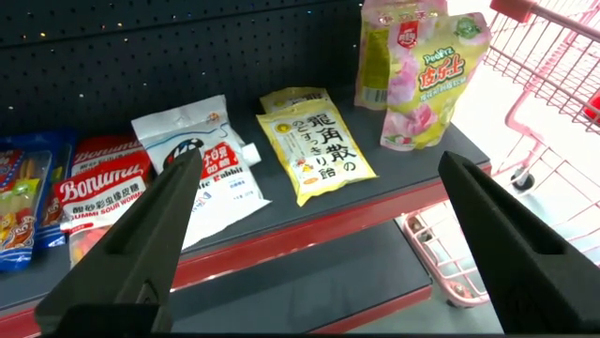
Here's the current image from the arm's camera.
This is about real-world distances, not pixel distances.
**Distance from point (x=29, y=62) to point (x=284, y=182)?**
39.5 cm.

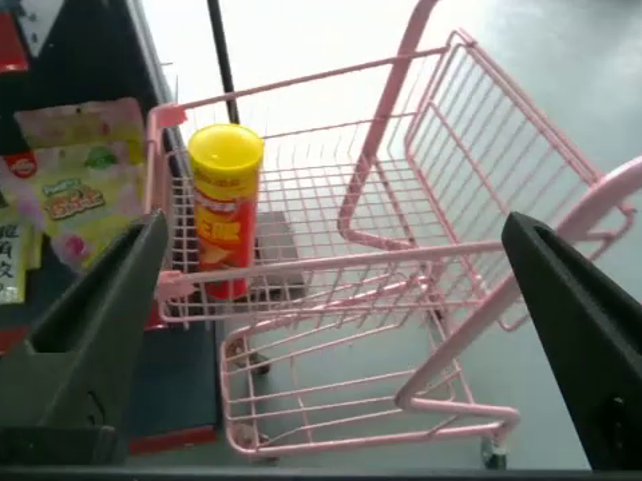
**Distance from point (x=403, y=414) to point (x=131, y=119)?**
86.4 cm.

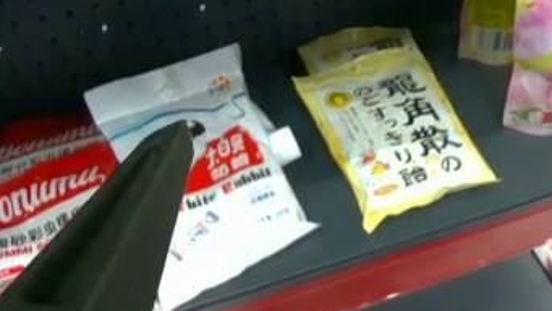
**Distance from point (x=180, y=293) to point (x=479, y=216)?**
25.7 cm.

